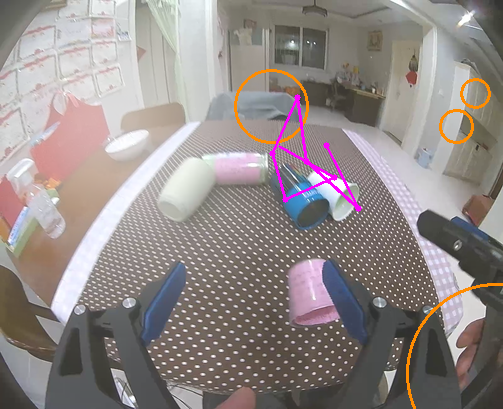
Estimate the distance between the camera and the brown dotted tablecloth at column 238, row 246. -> ~11.5 inches.
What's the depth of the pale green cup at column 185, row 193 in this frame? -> ~11.9 inches.
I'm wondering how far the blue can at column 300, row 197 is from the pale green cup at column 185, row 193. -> ~7.2 inches.
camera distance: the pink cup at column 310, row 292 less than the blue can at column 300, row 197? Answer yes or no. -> Yes.
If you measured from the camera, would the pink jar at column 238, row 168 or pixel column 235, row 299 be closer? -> Pixel column 235, row 299.
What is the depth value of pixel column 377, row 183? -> ~16.4 inches.
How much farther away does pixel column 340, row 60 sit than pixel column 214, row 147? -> ~110.3 inches.
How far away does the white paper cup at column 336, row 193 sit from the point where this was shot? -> ~11.6 inches.
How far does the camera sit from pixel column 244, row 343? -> ~7.3 inches.
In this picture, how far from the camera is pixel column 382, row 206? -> ~14.0 inches.
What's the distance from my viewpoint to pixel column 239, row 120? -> ~29.3 inches.
